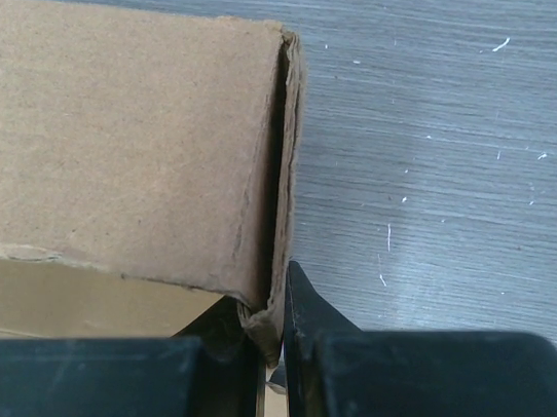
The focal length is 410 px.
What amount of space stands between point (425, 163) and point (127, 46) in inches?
8.02

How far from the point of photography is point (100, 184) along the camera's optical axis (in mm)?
75

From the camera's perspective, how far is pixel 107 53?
3.33 inches

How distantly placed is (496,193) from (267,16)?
0.592 ft

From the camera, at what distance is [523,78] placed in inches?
9.67

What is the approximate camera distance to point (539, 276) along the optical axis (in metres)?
0.240

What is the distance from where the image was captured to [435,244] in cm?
24.5

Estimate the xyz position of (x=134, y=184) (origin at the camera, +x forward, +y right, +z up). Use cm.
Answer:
(7.4, -2.7, 0.4)

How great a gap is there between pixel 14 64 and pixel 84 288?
0.180m

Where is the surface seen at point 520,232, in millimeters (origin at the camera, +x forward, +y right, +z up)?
(242, 146, -15)

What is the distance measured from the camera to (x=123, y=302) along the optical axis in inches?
9.39

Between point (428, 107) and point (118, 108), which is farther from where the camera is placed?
point (428, 107)

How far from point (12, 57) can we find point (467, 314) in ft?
0.824

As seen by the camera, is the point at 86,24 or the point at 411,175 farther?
the point at 411,175

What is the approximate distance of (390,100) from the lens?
0.251 metres

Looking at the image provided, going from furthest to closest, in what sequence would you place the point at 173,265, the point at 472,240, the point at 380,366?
1. the point at 472,240
2. the point at 173,265
3. the point at 380,366

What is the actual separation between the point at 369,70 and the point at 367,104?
0.070 feet

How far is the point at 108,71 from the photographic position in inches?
3.28

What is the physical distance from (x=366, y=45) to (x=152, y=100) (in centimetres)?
20.7

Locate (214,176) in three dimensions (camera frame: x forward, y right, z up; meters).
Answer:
(0.075, -0.012, 0.006)

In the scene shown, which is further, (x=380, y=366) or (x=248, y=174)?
(x=248, y=174)

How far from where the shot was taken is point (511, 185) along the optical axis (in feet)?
0.799

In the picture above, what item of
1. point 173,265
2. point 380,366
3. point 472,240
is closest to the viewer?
point 380,366
